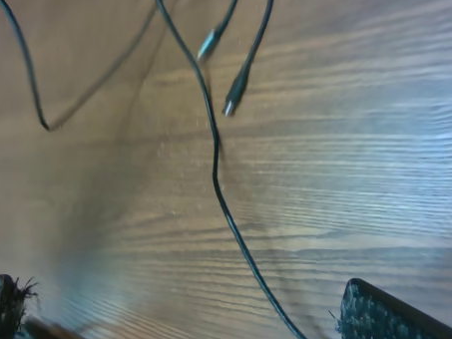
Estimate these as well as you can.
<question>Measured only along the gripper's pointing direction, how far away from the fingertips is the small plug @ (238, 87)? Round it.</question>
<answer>25 cm</answer>
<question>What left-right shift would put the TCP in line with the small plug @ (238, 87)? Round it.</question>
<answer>5 cm right</answer>
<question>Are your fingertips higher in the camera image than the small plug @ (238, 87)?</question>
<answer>no</answer>
